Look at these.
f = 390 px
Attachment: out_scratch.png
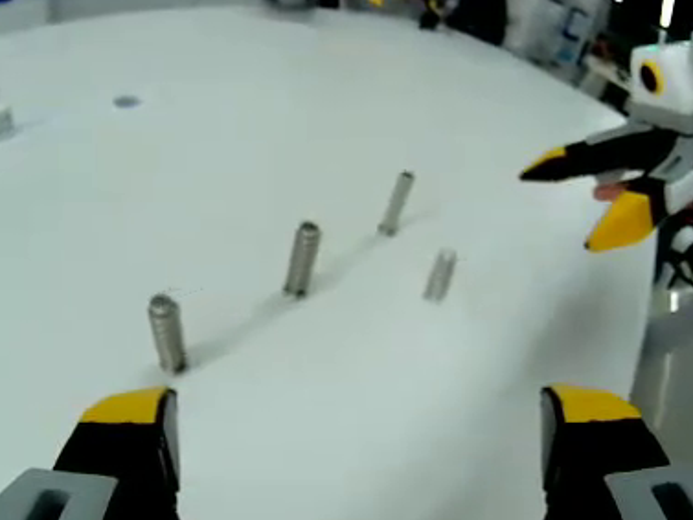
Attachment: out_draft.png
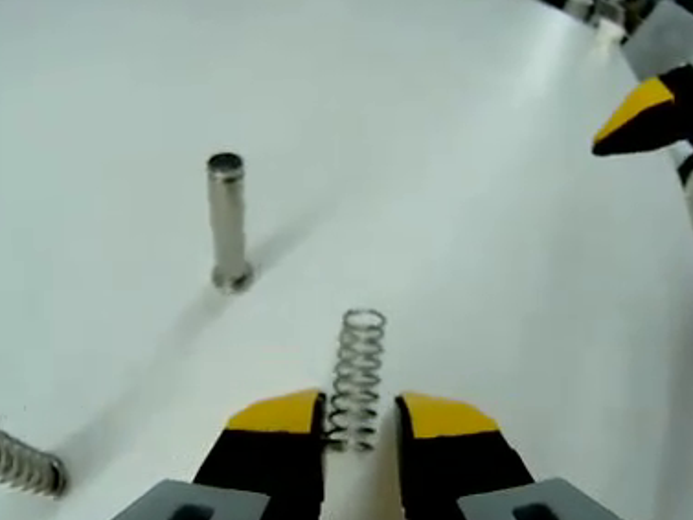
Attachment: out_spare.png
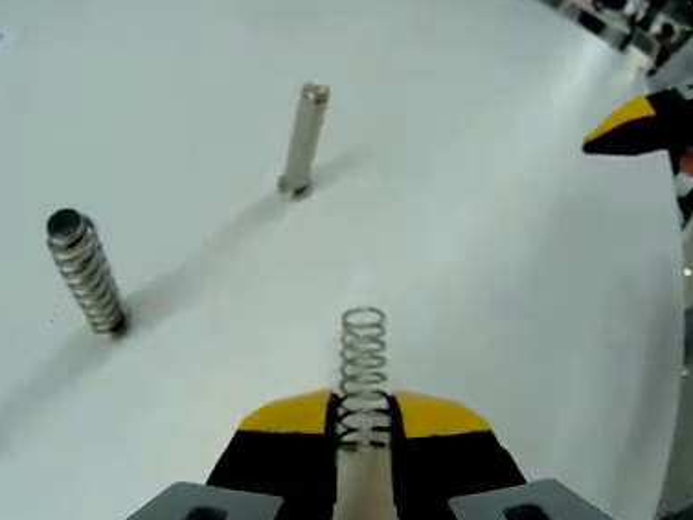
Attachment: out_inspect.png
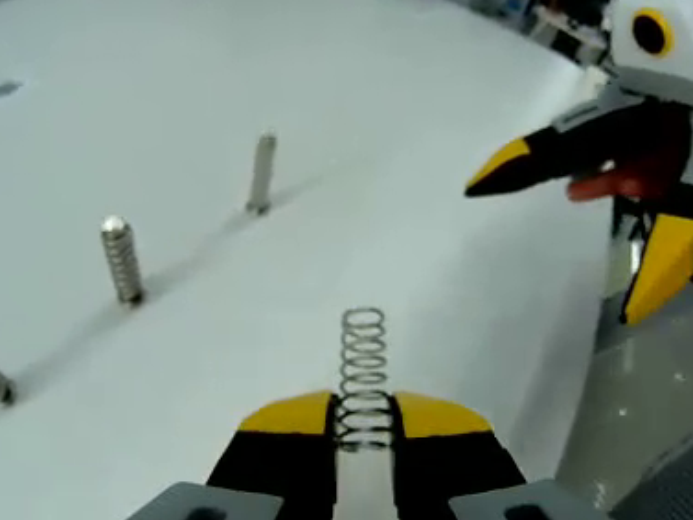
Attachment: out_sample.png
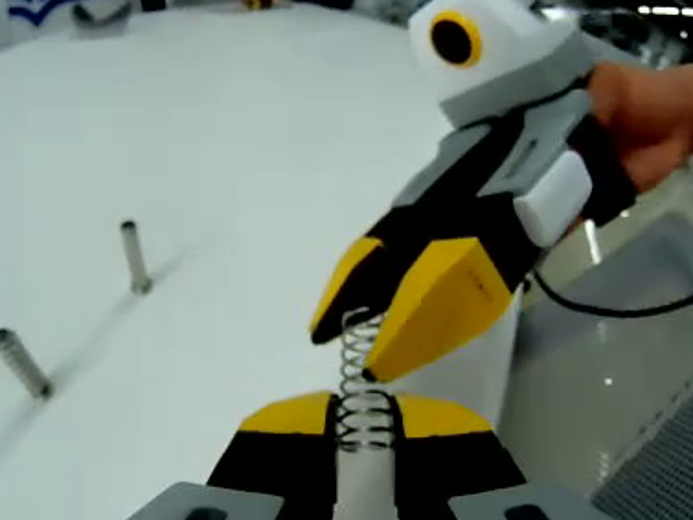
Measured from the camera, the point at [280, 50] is 778 millimeters away.
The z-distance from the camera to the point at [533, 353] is 286 millimeters.
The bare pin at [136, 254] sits 232 millimeters from the camera.
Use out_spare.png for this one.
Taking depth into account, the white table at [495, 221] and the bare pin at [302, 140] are 125 millimeters apart.
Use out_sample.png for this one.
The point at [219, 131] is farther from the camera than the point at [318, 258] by 124 millimeters.
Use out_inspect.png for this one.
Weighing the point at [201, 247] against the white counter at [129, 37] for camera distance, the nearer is the point at [201, 247].
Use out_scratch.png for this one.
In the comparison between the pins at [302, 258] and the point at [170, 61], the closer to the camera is the pins at [302, 258].
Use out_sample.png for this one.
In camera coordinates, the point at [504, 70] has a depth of 142 millimeters.
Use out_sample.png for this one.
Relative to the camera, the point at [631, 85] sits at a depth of 146 millimeters.
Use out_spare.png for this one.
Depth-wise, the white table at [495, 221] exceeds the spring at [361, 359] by 77 millimeters.
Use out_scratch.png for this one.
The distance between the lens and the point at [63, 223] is 250 millimeters.
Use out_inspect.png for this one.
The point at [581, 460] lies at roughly 194 millimeters from the camera.
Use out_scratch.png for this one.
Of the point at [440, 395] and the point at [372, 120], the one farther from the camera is the point at [372, 120].
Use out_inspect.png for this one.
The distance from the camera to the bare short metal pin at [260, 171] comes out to 240 millimeters.
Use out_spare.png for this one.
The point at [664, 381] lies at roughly 175 millimeters from the camera.
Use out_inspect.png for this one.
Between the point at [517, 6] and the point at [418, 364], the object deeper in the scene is the point at [517, 6].
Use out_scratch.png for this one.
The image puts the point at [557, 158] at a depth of 290 millimeters.
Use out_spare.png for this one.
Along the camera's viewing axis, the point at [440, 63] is 351 millimeters out.
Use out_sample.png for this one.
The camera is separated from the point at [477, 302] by 123 millimeters.
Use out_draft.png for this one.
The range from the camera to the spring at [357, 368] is 135 millimeters.
